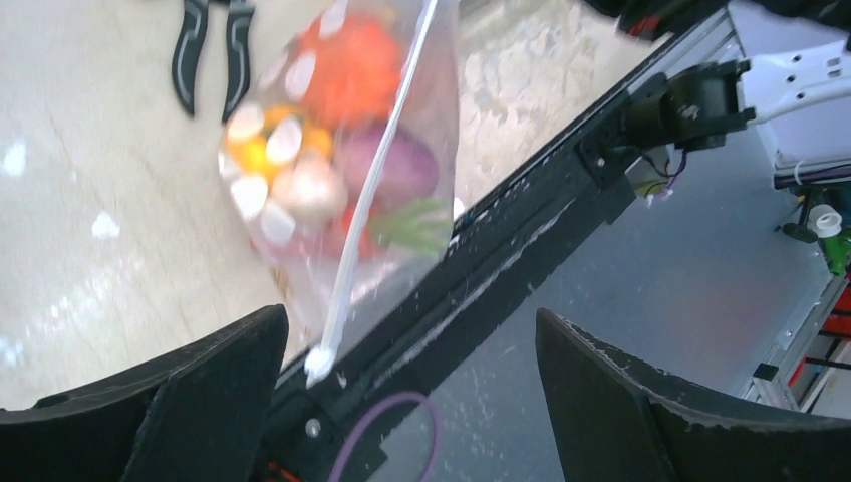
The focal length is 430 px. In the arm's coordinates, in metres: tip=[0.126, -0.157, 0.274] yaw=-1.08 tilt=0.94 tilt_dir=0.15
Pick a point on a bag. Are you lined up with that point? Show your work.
Bag: at (341, 136)
Going straight down, the gripper lands at: (297, 275)
Offset right in the image ≈ 0.006 m
Offset up in the image ≈ 0.094 m
Image right, in the arm's axes = (cos(yaw), sin(yaw)) = (cos(-1.08), sin(-1.08)) = (0.471, -0.882)
Image up, in the arm's axes = (-sin(yaw), cos(yaw)) = (0.882, 0.471)
Move = offset right × image right + offset up × image up = 0.006 × (0.471, -0.882) + 0.094 × (0.882, 0.471) = (0.086, 0.039) m
Goal = tip + move = (0.126, -0.157) + (0.086, 0.039) = (0.212, -0.118) m
Distance to move = √(0.086² + 0.039²) = 0.094 m
Lined up (within 0.02 m)? 0.094 ≥ 0.02, so no
